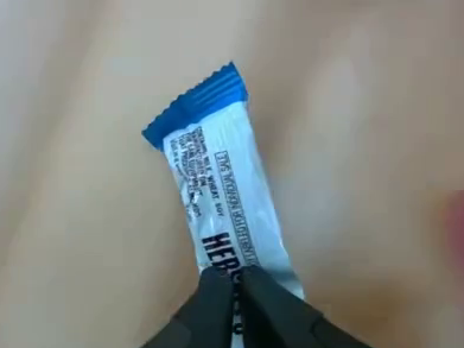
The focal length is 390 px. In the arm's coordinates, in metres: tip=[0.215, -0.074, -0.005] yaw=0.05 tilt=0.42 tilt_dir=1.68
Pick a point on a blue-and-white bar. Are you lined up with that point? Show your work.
Blue-and-white bar: at (226, 178)
Going straight down, the gripper lands at: (235, 282)
Error right in the image ≈ -0.003 m
Error up in the image ≈ 0.029 m
Image right, in the arm's axes = (cos(yaw), sin(yaw)) = (cos(0.05), sin(0.05)) = (0.999, 0.050)
Image up, in the arm's axes = (-sin(yaw), cos(yaw)) = (-0.050, 0.999)
Move = error right × image right + error up × image up = -0.003 × (0.999, 0.050) + 0.029 × (-0.050, 0.999) = (-0.004, 0.029) m
New position = tip + move = (0.215, -0.074) + (-0.004, 0.029) = (0.211, -0.045) m
Distance to move = √((-0.004)² + 0.029²) = 0.029 m
Lined up (within 0.02 m)? 0.029 ≥ 0.02, so no
